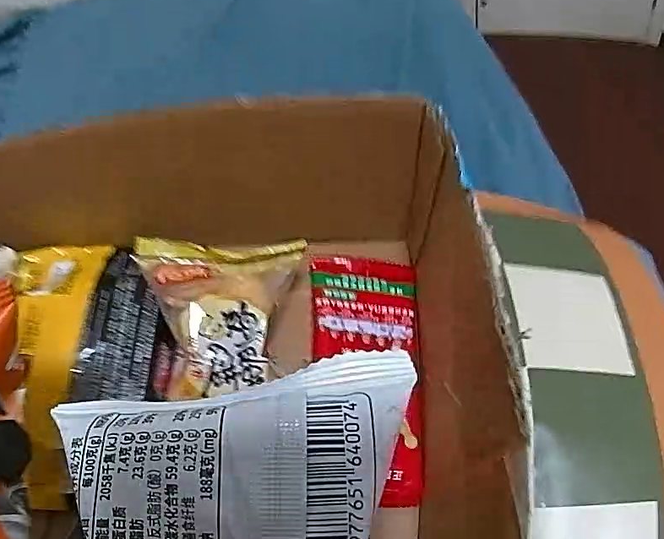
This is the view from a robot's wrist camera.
- Need to know the nearer one: pixel (124, 394) or pixel (331, 256).
= pixel (124, 394)
- how far between pixel (384, 111) and pixel (124, 394)
I need it in cm.
= 18.8
- Answer this for the image: pixel (377, 19) closer to the camera than pixel (615, 328)? True or false?
= false
- Compare pixel (384, 111) with pixel (302, 299): which one is closer to the camera?
= pixel (384, 111)
- how far apart pixel (377, 19) and pixel (302, 299)
I need it in cm.
= 89.3
- Under 40 centimeters from the camera, pixel (26, 355)? True or false?
= true
- Measure how far pixel (331, 256) and pixel (26, 355) are from each other. I need it in cm.
= 17.7
